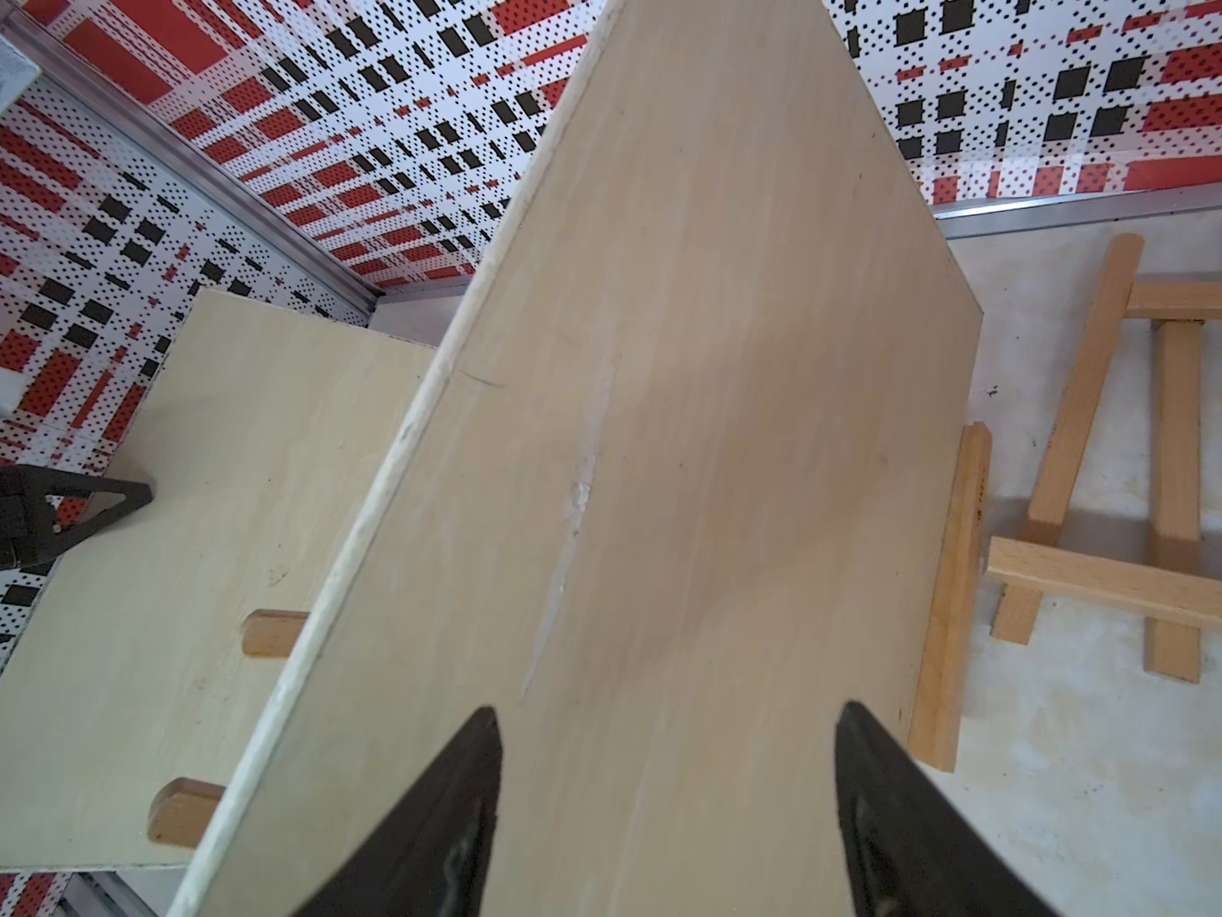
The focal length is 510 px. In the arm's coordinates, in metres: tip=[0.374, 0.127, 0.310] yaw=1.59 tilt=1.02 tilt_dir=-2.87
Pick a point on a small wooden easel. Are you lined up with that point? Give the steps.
Small wooden easel: pixel (1179, 445)
Going straight down, the gripper lands at: (791, 753)
Offset right in the picture ≈ 0.234 m
Offset up in the picture ≈ 0.159 m
Picture right, in the arm's axes = (cos(yaw), sin(yaw)) = (cos(1.59), sin(1.59)) = (-0.019, 1.000)
Picture up, in the arm's axes = (-sin(yaw), cos(yaw)) = (-1.000, -0.019)
Move = offset right × picture right + offset up × picture up = 0.234 × (-0.019, 1.000) + 0.159 × (-1.000, -0.019) = (-0.163, 0.231) m
New position = tip + move = (0.374, 0.127) + (-0.163, 0.231) = (0.211, 0.358) m
Distance to move = √((-0.163)² + 0.231²) = 0.283 m
Lined up (within 0.02 m)? 0.283 ≥ 0.02, so no
